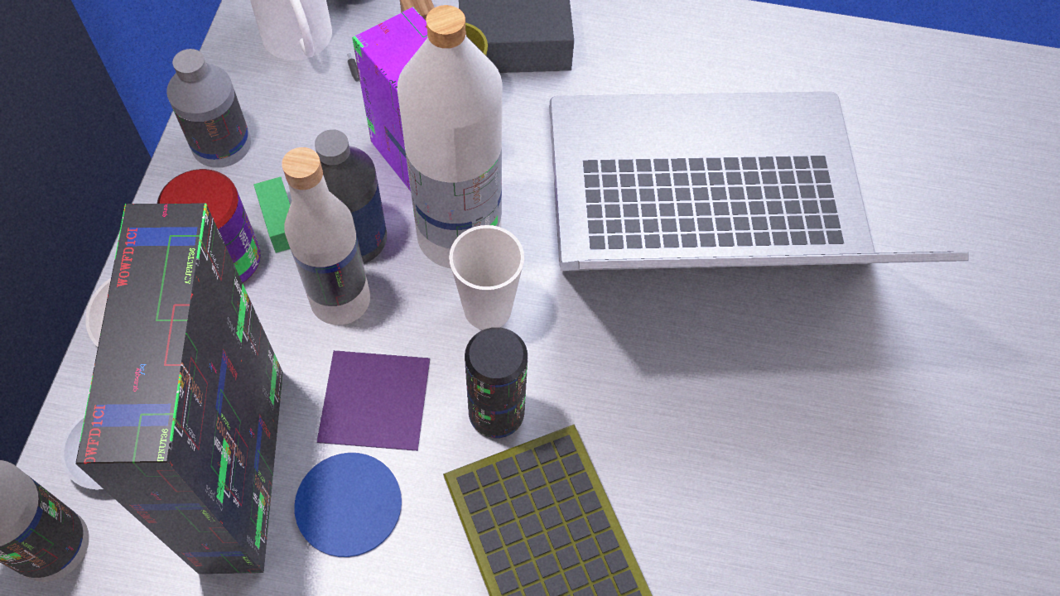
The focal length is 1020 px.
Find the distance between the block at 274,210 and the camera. 1.029 m
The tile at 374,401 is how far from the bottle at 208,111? 0.333 m
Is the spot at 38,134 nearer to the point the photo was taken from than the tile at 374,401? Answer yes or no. no
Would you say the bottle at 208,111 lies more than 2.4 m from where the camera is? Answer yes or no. no
